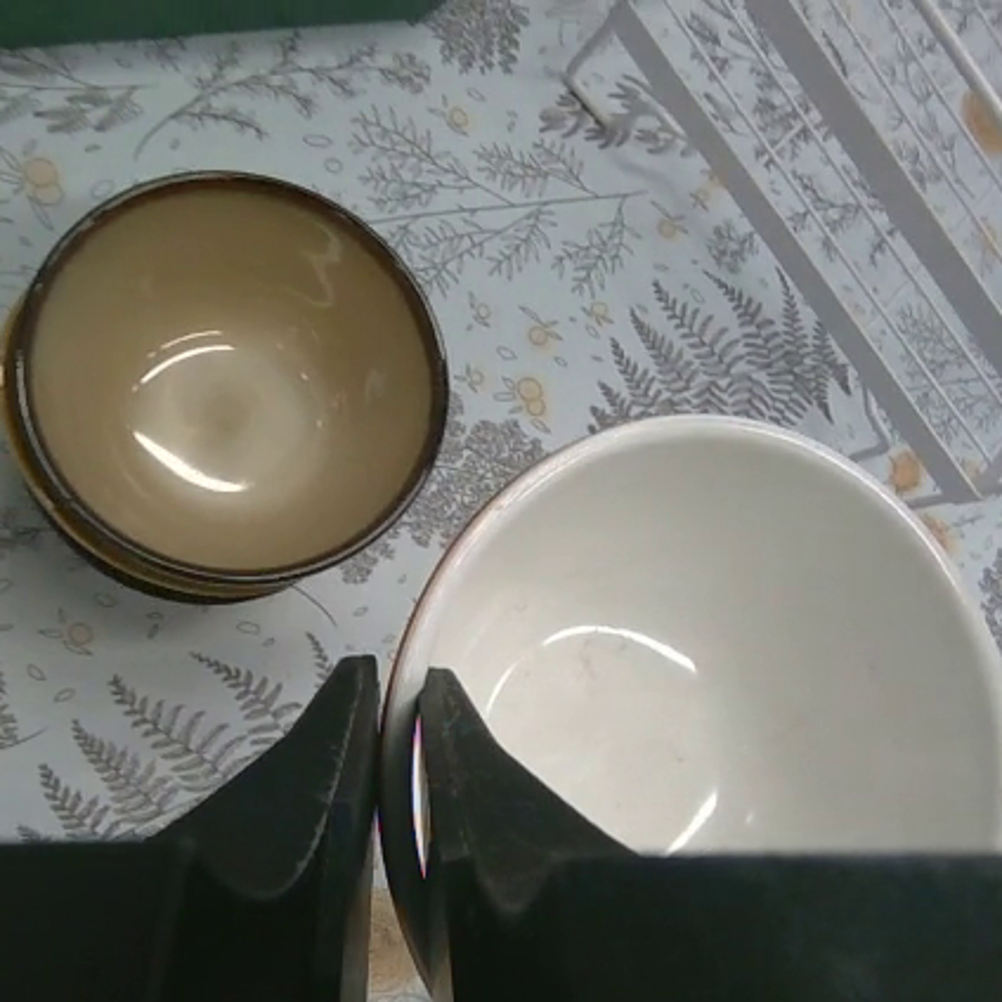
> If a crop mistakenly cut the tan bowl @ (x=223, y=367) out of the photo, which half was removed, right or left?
left
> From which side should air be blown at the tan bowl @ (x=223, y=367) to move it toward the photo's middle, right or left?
left
